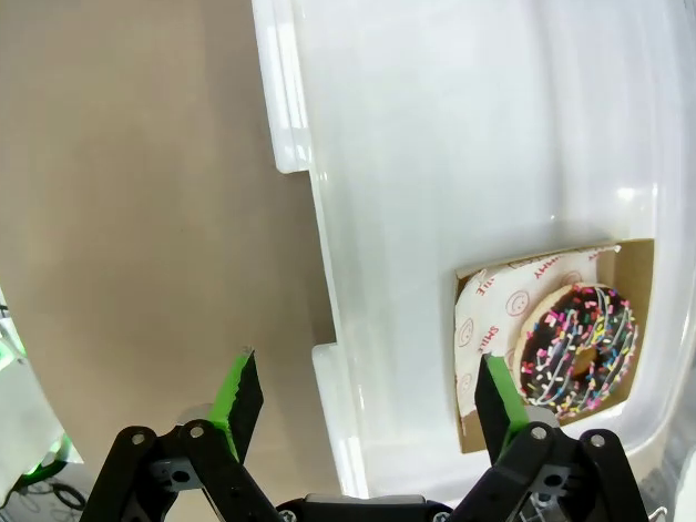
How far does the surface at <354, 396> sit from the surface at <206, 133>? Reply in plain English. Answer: Just about 18.9 centimetres.
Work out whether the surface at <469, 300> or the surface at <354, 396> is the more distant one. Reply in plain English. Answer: I'd go with the surface at <354, 396>.
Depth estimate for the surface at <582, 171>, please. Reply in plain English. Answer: About 22.4 centimetres.
